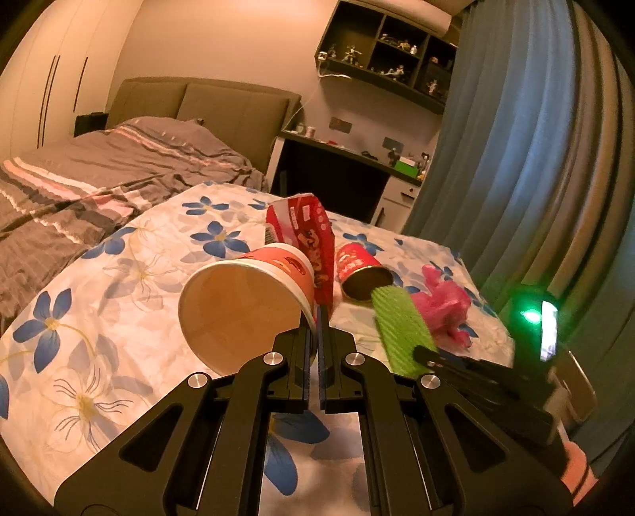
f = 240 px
distance from camera to the padded headboard, in cm? 147.2 centimeters
Let me know the depth of the spot at pixel (404, 356). Give it in cm. 23.7 centimeters
is there a floral bedspread here
(Y/N) Y
Could you check which is nearer to the camera, the spot at pixel (376, 206) or the spot at pixel (139, 243)? The spot at pixel (139, 243)
Give a pixel on an orange paper cup, and its distance along the optical axis in cm. (242, 310), 14.0 centimeters
